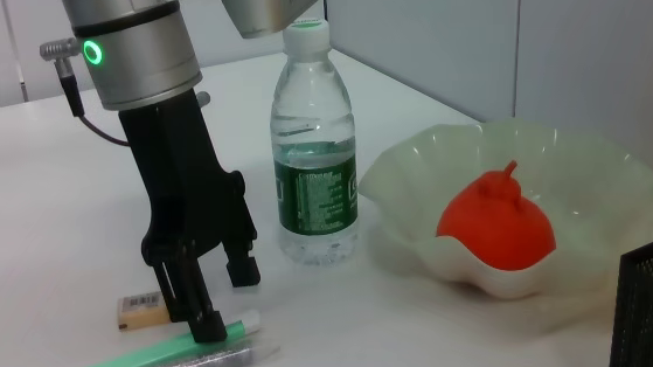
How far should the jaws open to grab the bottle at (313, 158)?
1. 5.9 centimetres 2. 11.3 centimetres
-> 1
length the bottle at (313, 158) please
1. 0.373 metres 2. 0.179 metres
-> 2
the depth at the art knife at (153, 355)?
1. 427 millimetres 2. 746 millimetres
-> 1
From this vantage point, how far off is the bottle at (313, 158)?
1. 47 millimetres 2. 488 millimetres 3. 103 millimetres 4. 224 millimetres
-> 2
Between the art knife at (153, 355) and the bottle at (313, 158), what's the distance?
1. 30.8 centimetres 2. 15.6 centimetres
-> 2
